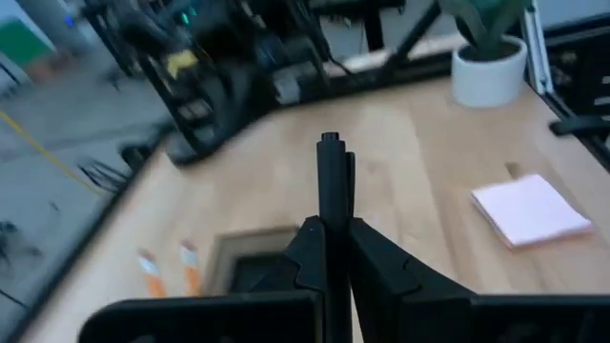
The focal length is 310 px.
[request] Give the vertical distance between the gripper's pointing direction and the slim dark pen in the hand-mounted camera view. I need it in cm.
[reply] 1.7cm up
